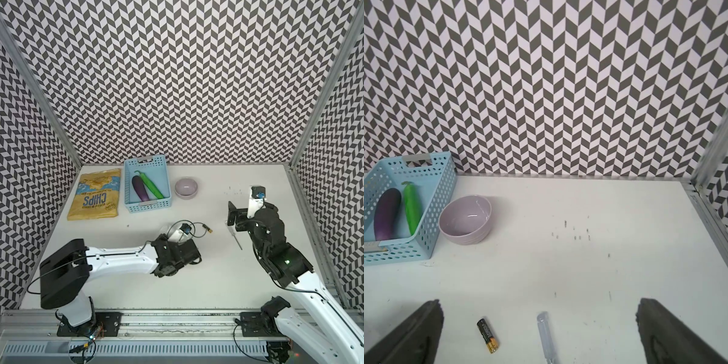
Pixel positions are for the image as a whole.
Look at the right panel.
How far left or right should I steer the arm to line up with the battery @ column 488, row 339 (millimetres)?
54 millimetres left.
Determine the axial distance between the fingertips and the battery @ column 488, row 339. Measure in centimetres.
Around 12.4 centimetres.
